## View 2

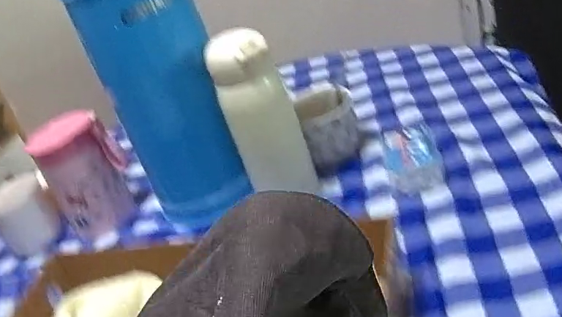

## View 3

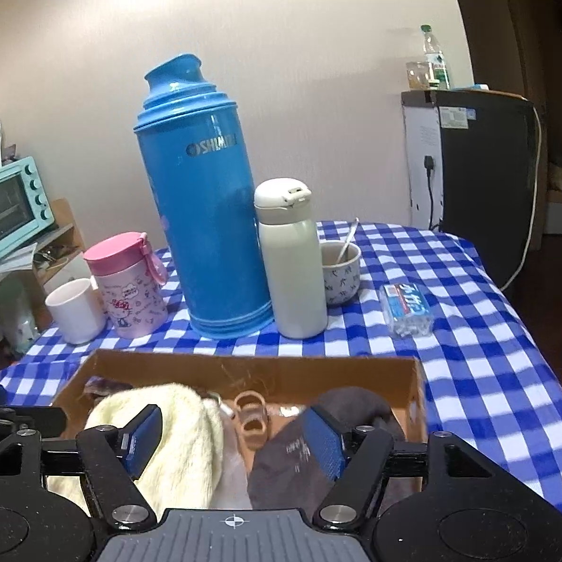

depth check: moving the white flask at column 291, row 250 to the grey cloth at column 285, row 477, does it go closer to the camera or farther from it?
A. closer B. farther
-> A
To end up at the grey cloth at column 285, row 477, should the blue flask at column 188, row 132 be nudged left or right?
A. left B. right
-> B
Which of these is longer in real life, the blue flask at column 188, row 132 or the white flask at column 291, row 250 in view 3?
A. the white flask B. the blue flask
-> B
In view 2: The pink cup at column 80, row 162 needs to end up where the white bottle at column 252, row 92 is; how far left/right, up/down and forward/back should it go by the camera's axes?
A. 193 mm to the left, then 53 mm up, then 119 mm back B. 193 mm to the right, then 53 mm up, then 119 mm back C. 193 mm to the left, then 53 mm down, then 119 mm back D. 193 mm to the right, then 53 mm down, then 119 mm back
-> B
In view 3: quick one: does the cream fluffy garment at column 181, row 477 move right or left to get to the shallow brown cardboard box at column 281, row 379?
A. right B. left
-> A
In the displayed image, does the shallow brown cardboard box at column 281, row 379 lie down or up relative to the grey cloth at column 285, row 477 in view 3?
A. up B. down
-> A
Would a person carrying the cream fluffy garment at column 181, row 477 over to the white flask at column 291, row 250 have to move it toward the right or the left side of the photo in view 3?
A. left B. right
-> B
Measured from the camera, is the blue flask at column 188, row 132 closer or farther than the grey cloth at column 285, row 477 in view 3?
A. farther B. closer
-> A
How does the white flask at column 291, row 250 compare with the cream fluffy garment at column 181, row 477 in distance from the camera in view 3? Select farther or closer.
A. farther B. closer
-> A
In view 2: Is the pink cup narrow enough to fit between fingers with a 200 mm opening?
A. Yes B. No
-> A
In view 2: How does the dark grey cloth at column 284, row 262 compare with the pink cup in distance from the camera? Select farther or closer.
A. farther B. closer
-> B
